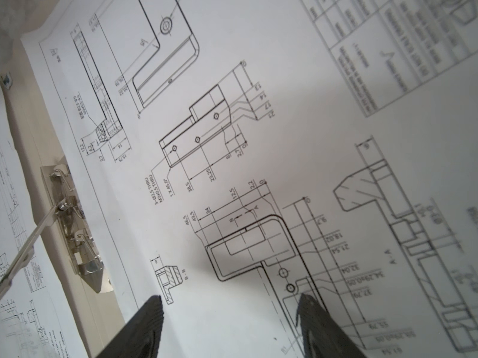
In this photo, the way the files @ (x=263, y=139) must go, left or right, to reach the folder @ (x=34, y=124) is left.
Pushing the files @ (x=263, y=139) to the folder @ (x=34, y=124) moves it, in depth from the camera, farther
